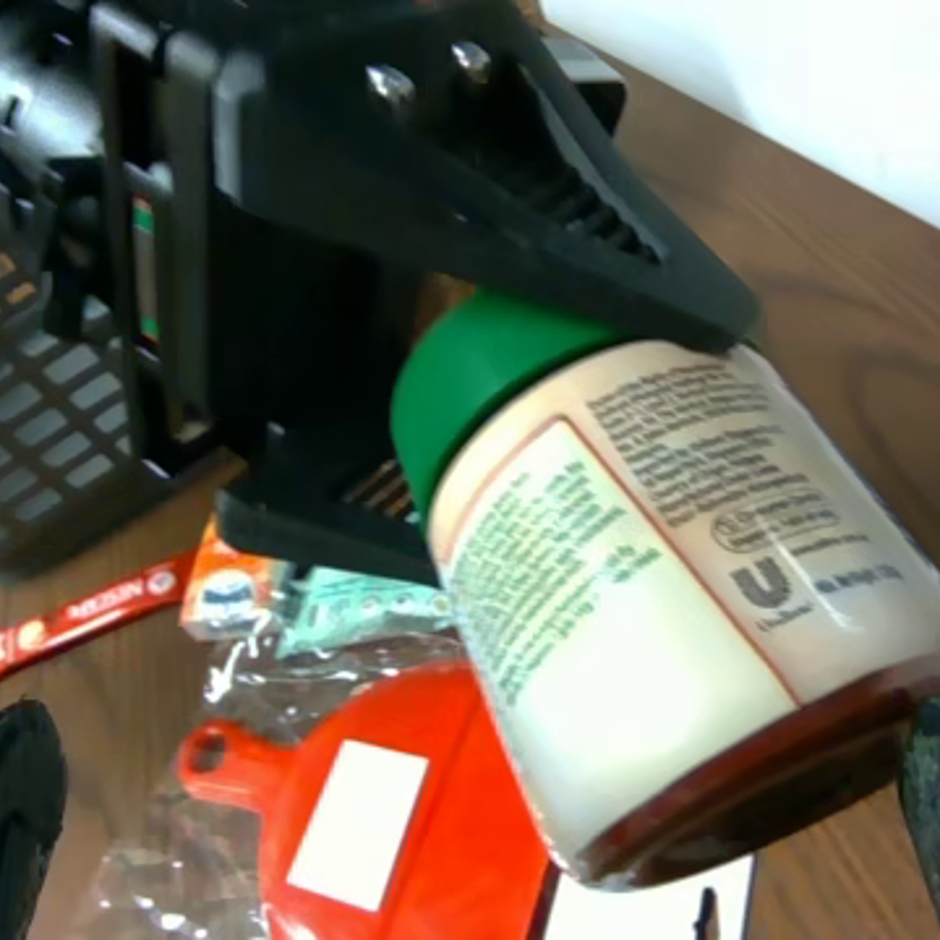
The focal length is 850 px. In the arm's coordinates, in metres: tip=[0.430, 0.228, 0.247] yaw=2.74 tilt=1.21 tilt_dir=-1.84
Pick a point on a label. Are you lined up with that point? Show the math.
Label: at (366, 797)
Spot straight below the gripper: (523, 848)
Gap right in the picture: about -0.123 m
Gap up in the picture: about 0.102 m
Picture right, in the arm's axes = (cos(yaw), sin(yaw)) = (cos(2.74), sin(2.74)) = (-0.920, 0.391)
Picture up, in the arm's axes = (-sin(yaw), cos(yaw)) = (-0.391, -0.920)
Move = gap right * picture right + gap up * picture up = -0.123 * (-0.920, 0.391) + 0.102 * (-0.391, -0.920) = (0.073, -0.142) m
New position = tip + move = (0.430, 0.228) + (0.073, -0.142) = (0.503, 0.086) m
Distance to move = sqrt(0.073^2 + (-0.142)^2) = 0.160 m
Lined up (within 0.02 m)? 0.160 >= 0.02, so no
